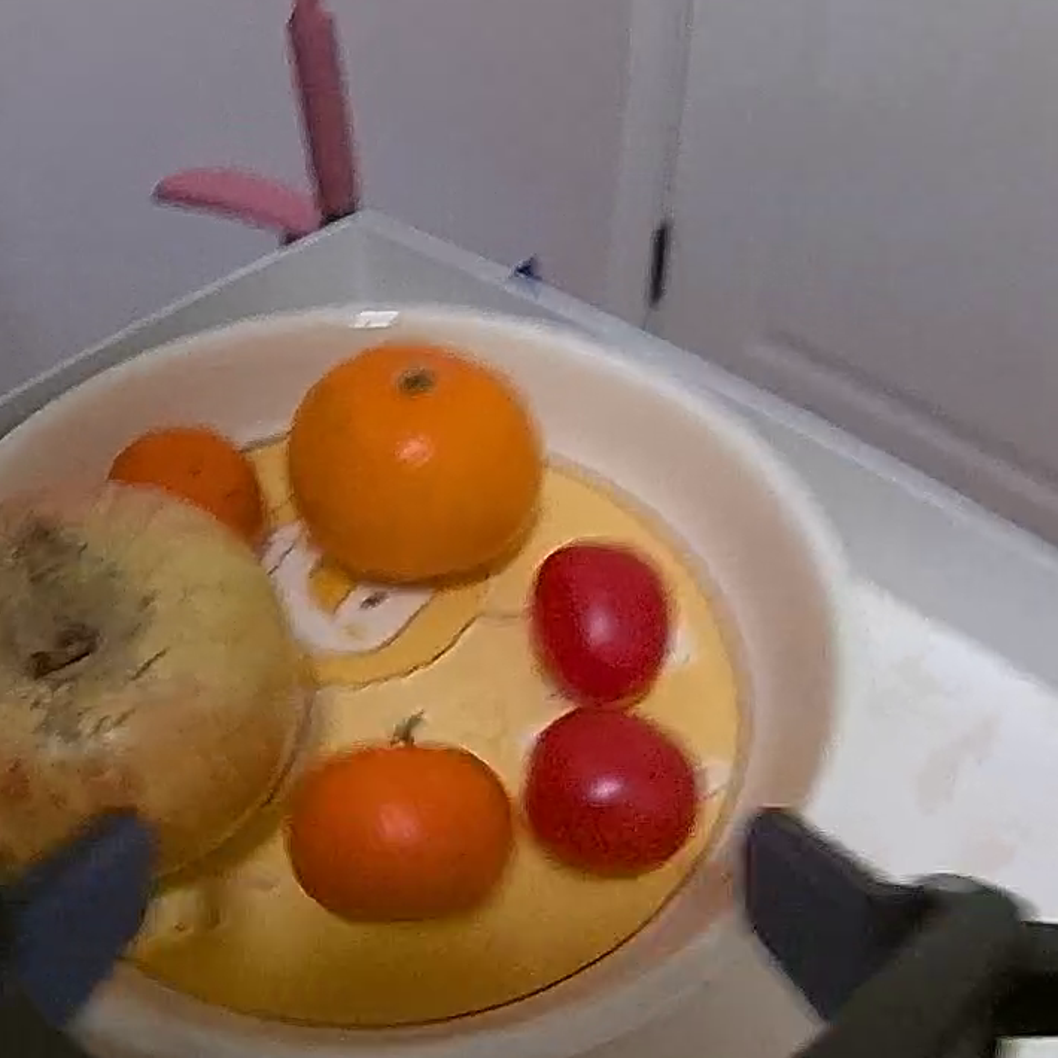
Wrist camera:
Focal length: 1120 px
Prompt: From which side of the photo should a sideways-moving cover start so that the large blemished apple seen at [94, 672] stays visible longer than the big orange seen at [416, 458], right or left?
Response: right

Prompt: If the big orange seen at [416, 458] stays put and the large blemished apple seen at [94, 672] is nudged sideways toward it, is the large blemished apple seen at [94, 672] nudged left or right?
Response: right

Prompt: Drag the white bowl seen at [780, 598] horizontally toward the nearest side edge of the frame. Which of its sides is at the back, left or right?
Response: left

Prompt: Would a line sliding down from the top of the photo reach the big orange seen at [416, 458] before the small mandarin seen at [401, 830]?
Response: yes

